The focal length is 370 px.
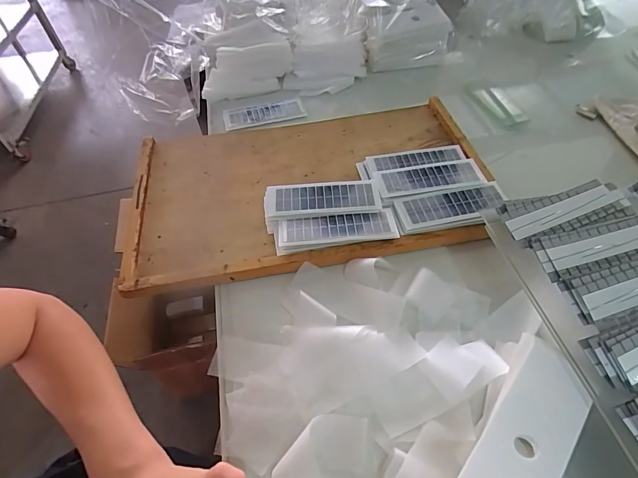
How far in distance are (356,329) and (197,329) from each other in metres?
0.895

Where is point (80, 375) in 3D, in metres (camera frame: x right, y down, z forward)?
(-0.215, 0.124, 0.337)

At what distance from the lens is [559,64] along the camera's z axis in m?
0.884

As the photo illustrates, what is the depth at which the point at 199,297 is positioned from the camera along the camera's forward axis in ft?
3.726

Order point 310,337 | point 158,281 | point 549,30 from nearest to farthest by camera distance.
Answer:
point 310,337 → point 158,281 → point 549,30

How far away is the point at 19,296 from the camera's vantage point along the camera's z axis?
1.163 ft

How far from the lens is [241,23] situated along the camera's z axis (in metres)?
0.773

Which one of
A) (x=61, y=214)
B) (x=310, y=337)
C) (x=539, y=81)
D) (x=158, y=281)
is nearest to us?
(x=310, y=337)

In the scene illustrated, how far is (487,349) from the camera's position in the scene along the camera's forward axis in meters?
0.374

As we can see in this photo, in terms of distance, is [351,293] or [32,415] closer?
[351,293]

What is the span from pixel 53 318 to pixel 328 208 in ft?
1.028

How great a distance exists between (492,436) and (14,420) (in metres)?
1.404

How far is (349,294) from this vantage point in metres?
0.419

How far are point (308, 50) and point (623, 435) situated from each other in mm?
747

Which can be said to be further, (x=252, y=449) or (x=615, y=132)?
(x=615, y=132)

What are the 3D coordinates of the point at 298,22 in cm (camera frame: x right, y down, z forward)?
(-4.1, -43.5, 74.7)

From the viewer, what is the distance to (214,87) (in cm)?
68.1

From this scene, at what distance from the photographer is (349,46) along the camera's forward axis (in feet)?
2.402

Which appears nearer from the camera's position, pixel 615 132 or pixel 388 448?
pixel 388 448

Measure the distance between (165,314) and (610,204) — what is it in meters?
1.104

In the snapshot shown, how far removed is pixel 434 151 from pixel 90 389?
1.719ft

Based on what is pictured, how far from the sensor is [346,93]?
2.417 feet

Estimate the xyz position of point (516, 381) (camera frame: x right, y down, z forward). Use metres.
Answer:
(0.160, 0.115, 0.301)
